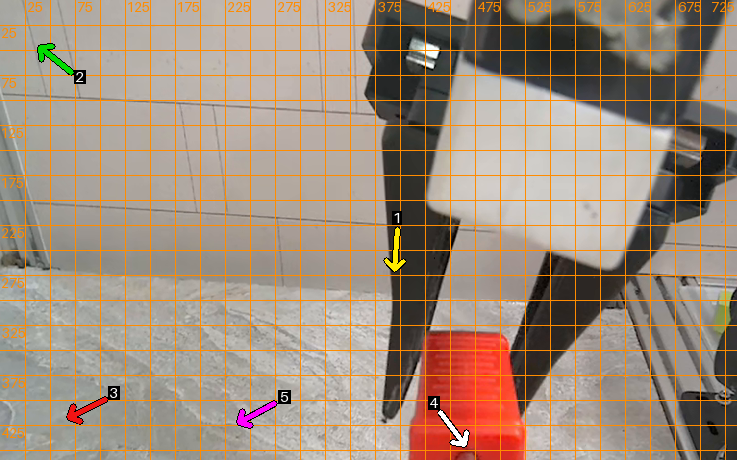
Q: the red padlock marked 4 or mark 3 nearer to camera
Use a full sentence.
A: Depth-wise, of the red padlock marked 4 and mark 3, the nearer is the red padlock marked 4.
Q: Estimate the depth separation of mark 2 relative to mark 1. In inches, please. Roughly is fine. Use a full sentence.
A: Seen from the camera, mark 2 lies further off than mark 1 by about 22 inches.
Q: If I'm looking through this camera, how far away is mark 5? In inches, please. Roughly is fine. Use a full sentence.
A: Relative to the camera, mark 5 sits at a depth of 20 inches.
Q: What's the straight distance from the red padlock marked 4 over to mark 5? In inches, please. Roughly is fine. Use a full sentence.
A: From the red padlock marked 4 to mark 5 it is 17 inches.
